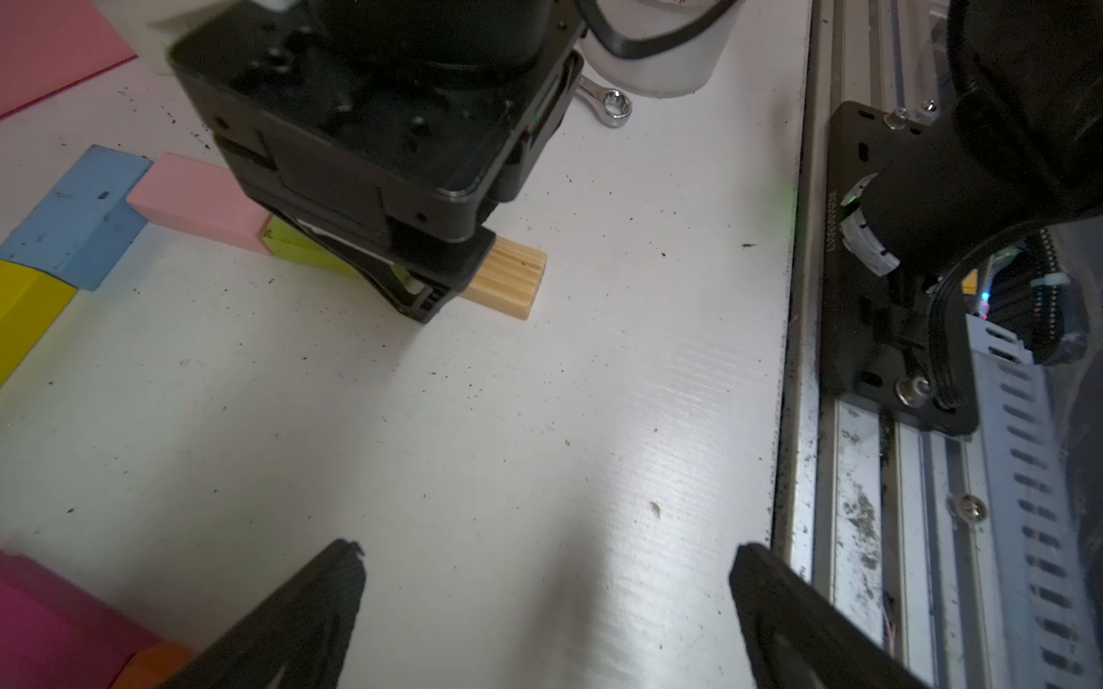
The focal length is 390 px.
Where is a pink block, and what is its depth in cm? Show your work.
Pixel: (189, 197)
Edges: (139, 182), (270, 218)
Apparent size = sqrt((270 - 139)^2 + (218 - 182)^2) = 136 px
True size: about 6.1 cm
Distance = focal length * true size / apparent size = 390 * 6.1 / 136 = 17.5 cm
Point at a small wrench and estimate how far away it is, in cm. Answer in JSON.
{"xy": [606, 99], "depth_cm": 23.2}
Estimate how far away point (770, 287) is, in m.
0.204
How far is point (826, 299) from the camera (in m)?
0.200
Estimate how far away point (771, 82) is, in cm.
26.5
